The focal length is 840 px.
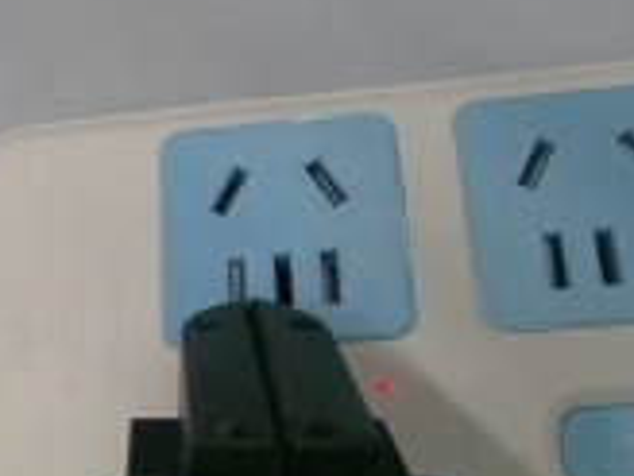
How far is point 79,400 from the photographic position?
110mm

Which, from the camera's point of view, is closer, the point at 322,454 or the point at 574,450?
the point at 322,454

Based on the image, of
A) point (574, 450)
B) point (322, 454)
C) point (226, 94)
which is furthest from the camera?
point (226, 94)

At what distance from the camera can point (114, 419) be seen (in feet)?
0.356

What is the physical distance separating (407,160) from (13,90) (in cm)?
8.4

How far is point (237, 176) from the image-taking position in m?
0.122

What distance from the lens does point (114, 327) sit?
114mm

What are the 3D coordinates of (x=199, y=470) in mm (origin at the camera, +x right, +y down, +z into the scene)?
(-10, 20, 69)

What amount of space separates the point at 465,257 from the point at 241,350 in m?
0.041

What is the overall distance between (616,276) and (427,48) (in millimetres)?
65

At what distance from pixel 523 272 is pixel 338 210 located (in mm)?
25

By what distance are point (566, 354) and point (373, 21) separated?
80mm

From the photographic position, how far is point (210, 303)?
0.376 feet

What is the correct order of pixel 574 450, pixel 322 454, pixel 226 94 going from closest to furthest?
pixel 322 454 → pixel 574 450 → pixel 226 94

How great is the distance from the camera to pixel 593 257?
117 millimetres

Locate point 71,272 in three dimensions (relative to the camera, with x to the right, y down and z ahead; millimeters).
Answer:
(-35, 5, 117)

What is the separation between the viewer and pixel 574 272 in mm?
116

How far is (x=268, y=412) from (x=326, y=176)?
0.054 m

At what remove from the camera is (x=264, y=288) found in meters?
0.115

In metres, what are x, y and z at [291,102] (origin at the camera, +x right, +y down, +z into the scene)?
(-0.004, -0.020, 0.127)

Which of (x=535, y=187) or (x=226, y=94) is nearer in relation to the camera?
(x=535, y=187)

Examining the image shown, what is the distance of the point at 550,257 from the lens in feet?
0.383

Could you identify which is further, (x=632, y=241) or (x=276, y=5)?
(x=276, y=5)
